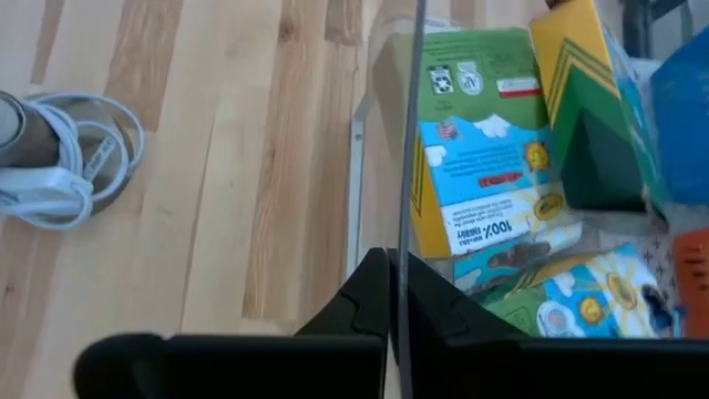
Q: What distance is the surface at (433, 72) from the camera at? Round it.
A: 16 cm
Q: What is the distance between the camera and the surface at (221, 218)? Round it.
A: 30 cm
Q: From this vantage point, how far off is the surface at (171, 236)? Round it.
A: 29 cm
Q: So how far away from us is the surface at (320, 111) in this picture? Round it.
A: 34 cm
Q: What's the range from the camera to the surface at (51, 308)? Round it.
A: 26 cm
